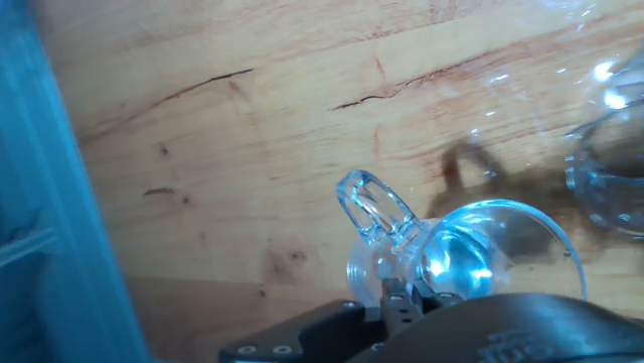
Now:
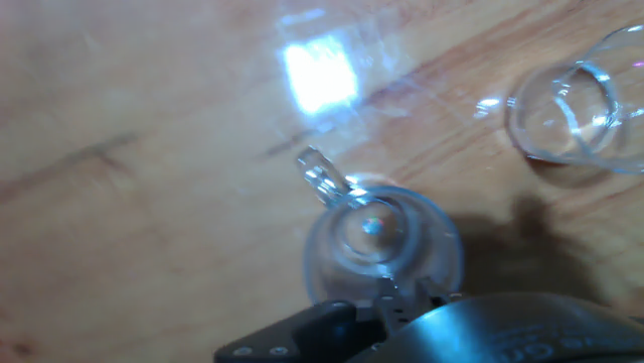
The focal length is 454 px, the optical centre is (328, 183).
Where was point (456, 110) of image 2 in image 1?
[507, 103]
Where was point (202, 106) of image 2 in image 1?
[291, 58]
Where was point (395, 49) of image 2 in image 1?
[463, 35]
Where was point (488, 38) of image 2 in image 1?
[557, 39]
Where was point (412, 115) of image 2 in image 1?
[464, 99]
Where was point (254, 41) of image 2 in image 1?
[339, 8]
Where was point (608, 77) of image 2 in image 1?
out of view
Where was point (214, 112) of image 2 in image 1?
[299, 65]
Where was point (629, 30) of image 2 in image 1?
out of view
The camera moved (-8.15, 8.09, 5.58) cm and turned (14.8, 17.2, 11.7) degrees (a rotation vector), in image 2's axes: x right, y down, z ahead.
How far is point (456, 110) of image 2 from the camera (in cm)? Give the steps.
In image 1: (507, 103)
Lens distortion: small
Corrected for the turn = (507, 103) rotated by (-14.8, -17.2, -11.7) degrees = (354, 204)
Disparity in x = 354 − 456 = -102 px
Pixels from centre = 354 − 328 = 26 px
Depth = (focal length × move right − pixels from centre × move ahead) / disparity = (454 × (-8.15) − 26 × 5.58) / (-102) = (-3700.1 − 145.08) / (-102) = -3845.18 / (-102) = 37.7 cm
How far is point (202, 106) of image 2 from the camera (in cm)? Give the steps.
In image 1: (291, 58)
Lens distortion: small
Corrected for the turn = (291, 58) rotated by (-14.8, -17.2, -11.7) degrees = (136, 198)
Disparity in y = 198 − 106 = 92 px
Pixels from centre = 198 − 183 = 15 px
Depth = (focal length × move down − pixels from centre × move ahead) / disparity = (454 × 8.09 − 15 × 5.58) / 92 = (3672.86 − 83.7) / 92 = 3589.16 / 92 = 39.0 cm
